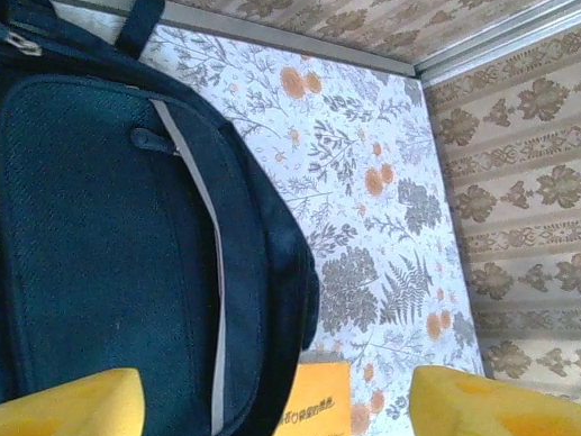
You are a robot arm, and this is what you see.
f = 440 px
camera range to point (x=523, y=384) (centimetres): 77.2
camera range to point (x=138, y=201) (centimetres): 26.5
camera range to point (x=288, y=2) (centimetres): 50.6
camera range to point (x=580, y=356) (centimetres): 70.9
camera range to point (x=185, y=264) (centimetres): 27.9
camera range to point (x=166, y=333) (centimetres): 25.9
